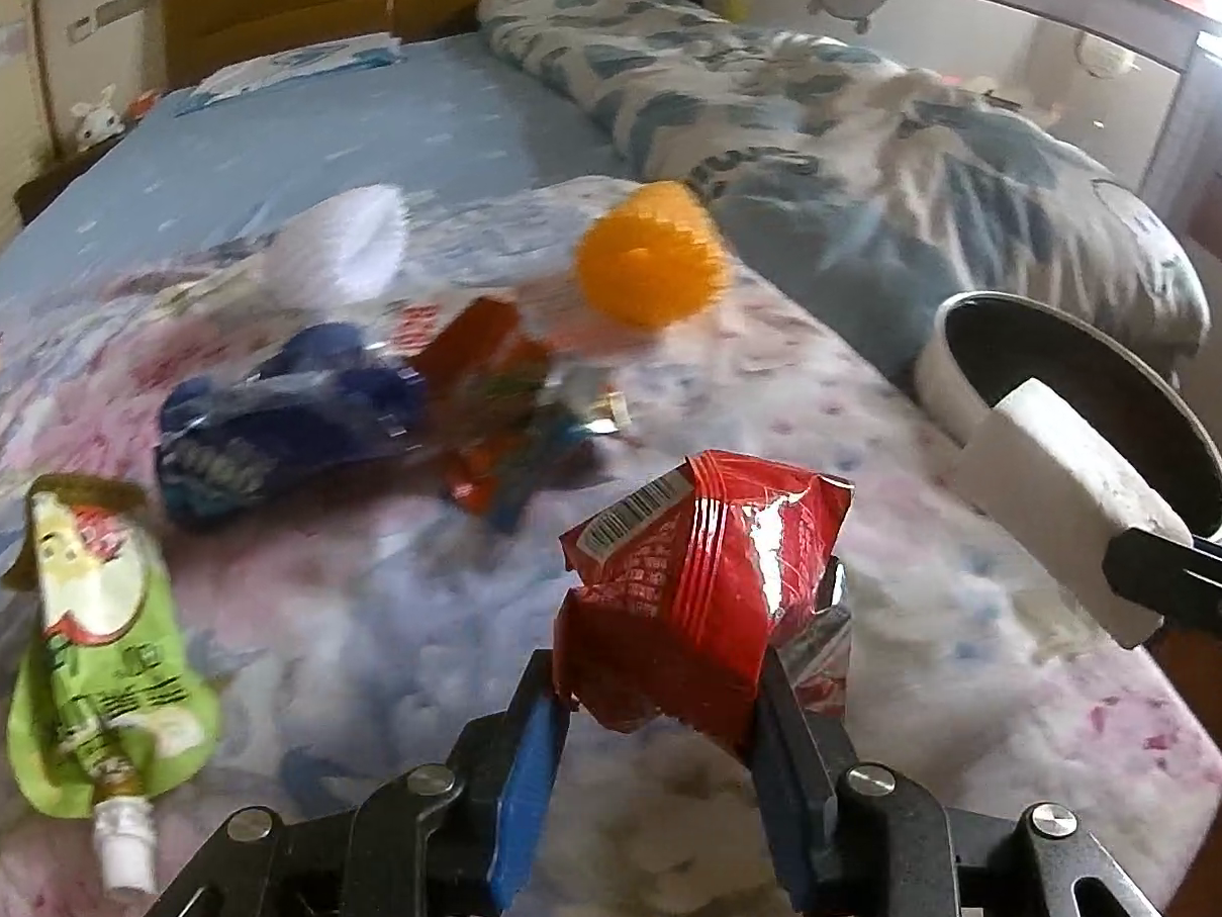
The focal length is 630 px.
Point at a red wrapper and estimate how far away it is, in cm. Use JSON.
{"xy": [698, 590], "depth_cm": 10.4}
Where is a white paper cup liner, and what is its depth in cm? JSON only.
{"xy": [345, 242], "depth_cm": 25.4}
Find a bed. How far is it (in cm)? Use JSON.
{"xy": [1032, 752], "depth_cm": 15.5}
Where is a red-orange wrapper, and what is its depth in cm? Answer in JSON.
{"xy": [496, 408], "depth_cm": 19.9}
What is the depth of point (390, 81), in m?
1.104
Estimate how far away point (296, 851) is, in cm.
6.4
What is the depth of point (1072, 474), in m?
0.137
